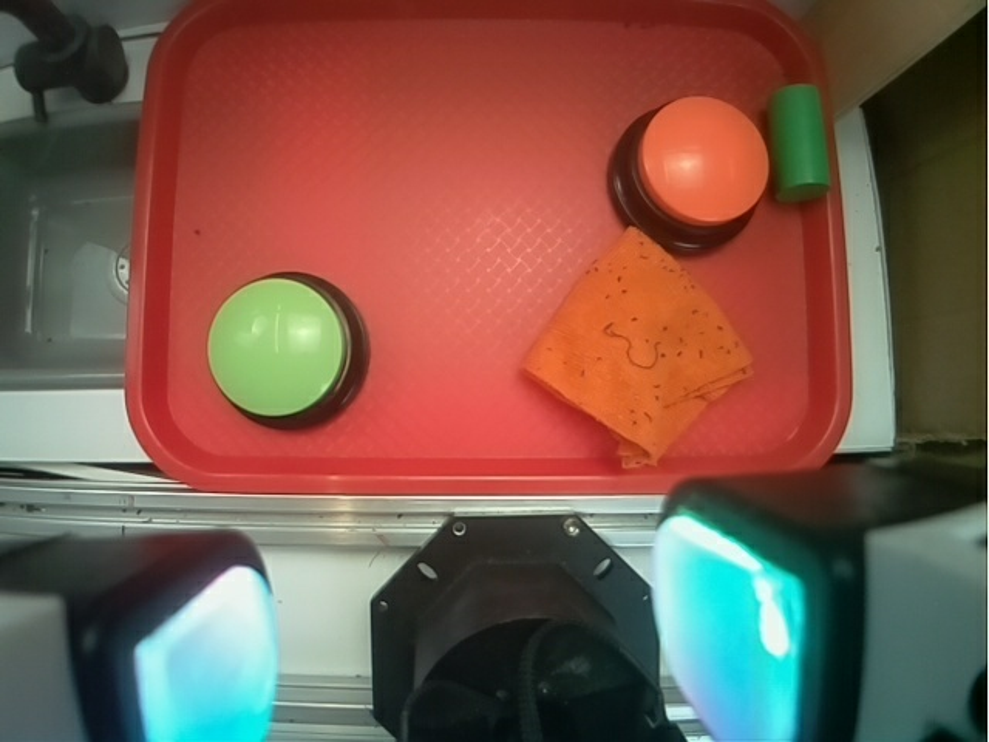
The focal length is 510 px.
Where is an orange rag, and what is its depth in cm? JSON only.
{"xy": [638, 343], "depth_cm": 25.4}
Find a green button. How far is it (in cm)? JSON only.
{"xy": [277, 347], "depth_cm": 25.7}
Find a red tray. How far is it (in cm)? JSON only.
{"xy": [462, 187], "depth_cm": 29.6}
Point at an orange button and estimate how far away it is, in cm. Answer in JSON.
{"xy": [705, 158], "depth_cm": 26.1}
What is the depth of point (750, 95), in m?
0.30
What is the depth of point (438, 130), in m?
0.30
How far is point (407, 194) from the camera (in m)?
0.29
